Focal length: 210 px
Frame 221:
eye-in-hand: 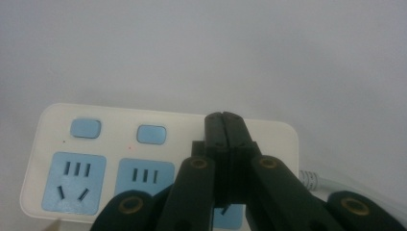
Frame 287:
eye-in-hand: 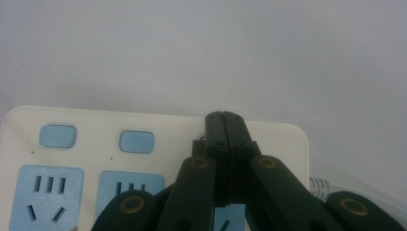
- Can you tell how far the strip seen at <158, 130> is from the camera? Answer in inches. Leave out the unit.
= 4.4
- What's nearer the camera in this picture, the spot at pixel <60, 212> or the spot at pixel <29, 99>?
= spot at pixel <60, 212>
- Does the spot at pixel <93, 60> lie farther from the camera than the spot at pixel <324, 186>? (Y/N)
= Y
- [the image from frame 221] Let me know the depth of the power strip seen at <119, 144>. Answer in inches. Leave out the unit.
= 5.1
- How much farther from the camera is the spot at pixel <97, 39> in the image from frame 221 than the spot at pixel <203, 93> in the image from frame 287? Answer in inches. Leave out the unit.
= 1.3
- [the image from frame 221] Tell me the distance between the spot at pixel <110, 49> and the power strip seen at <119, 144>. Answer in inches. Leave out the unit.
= 3.6
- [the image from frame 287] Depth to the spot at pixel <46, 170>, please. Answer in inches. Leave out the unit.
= 4.3
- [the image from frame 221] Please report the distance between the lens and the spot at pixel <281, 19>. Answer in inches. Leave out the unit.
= 7.1
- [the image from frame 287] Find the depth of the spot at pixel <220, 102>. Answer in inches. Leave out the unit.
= 5.7
